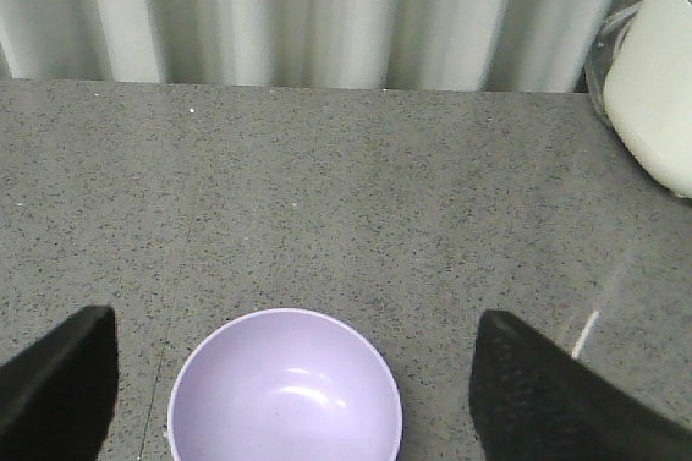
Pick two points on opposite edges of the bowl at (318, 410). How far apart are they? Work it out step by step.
True span ≈ 13.3 cm
Edges: (168, 410), (400, 410)
Span in the image = 400 − 168 = 232 px
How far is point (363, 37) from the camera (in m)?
0.66
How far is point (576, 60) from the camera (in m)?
0.68
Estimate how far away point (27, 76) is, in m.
0.70
